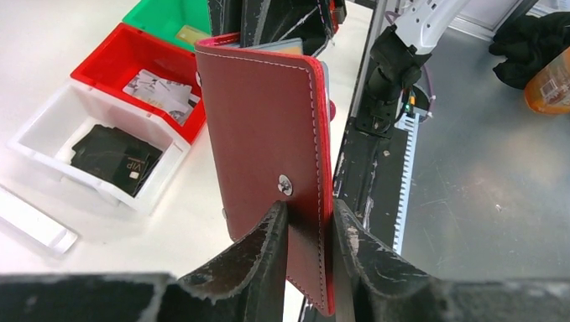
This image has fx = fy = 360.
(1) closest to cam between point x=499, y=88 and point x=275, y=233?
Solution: point x=275, y=233
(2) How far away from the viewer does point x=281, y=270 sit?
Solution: about 5 inches
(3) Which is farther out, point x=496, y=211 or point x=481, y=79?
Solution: point x=481, y=79
